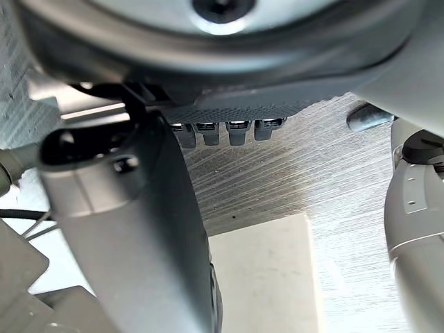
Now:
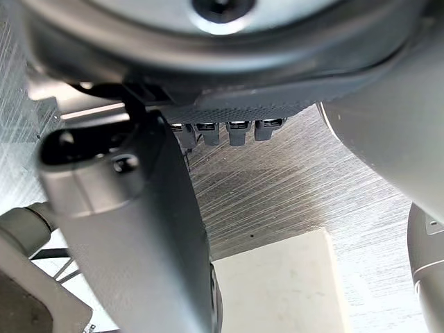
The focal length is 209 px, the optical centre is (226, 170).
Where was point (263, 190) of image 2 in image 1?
[249, 170]
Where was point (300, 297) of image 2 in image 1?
[276, 276]
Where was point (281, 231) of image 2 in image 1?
[263, 213]
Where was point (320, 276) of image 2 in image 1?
[298, 256]
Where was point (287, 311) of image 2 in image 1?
[262, 288]
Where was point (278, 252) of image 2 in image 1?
[258, 232]
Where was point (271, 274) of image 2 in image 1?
[250, 253]
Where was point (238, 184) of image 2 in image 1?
[224, 163]
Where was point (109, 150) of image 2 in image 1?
on the gripper
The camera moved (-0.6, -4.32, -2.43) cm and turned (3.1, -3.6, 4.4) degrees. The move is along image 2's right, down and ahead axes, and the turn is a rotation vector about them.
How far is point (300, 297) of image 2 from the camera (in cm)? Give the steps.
Same point in image 1: (276, 276)
Lens distortion: small
With the camera's turn undone = (276, 276) rotated by (-3.1, 3.6, -4.4) degrees = (301, 288)
Parallax in y = 288 - 297 = -9 px, too small to triangulate
Depth ~ 62.4 cm
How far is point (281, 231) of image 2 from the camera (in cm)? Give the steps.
Same point in image 1: (263, 213)
Lens distortion: small
With the camera's turn undone = (263, 213) rotated by (-3.1, 3.6, -4.4) degrees = (281, 222)
Parallax in y = 222 - 231 = -9 px, too small to triangulate
Depth ~ 89.6 cm
